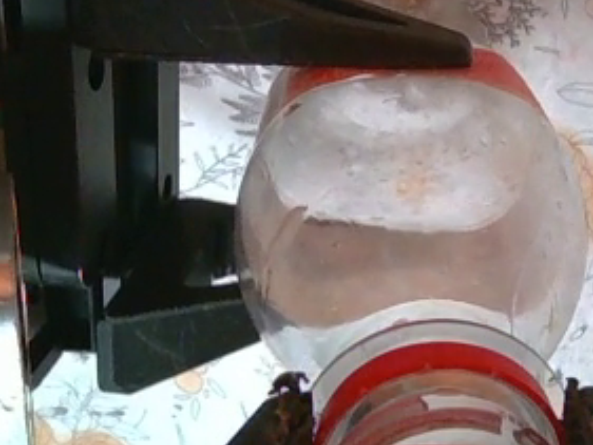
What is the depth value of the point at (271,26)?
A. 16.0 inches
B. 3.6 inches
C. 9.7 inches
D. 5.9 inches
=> D
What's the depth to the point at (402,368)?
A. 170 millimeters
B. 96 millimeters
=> B
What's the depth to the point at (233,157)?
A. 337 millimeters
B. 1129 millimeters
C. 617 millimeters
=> A
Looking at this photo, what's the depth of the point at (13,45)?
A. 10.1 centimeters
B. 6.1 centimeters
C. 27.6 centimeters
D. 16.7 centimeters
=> D
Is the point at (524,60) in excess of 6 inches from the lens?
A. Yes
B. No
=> A
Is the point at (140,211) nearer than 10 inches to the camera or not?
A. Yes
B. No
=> A
